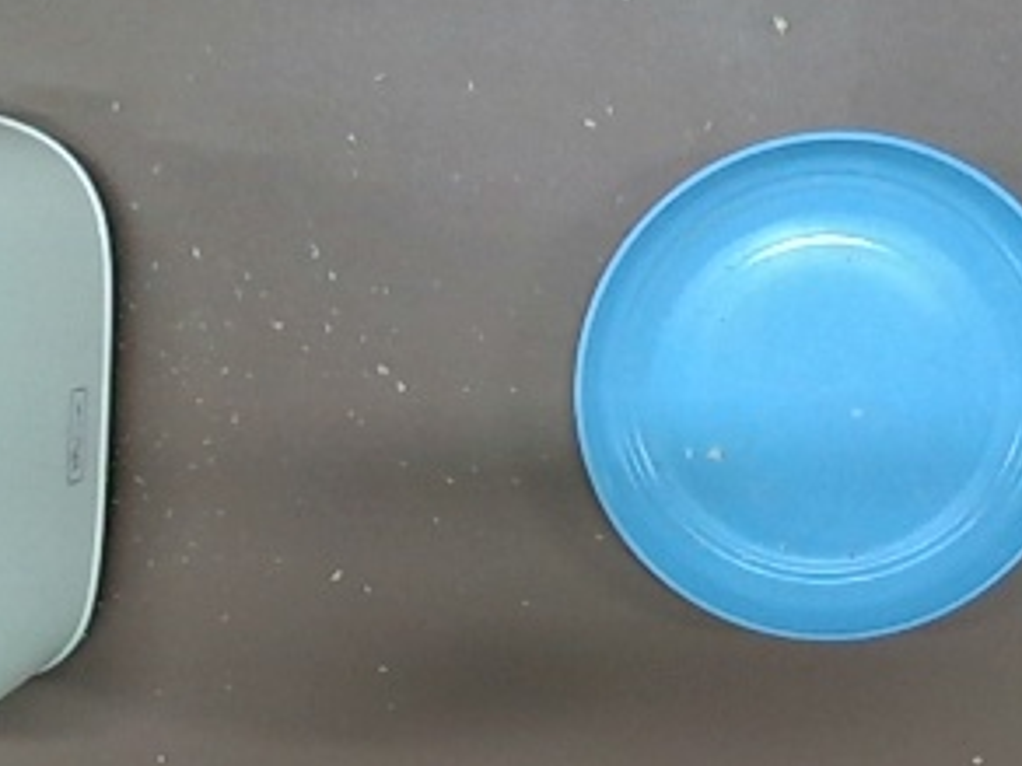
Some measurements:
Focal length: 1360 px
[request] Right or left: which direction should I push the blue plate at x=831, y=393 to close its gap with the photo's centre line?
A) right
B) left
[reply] B) left
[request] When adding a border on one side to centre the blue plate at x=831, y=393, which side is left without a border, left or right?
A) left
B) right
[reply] A) left
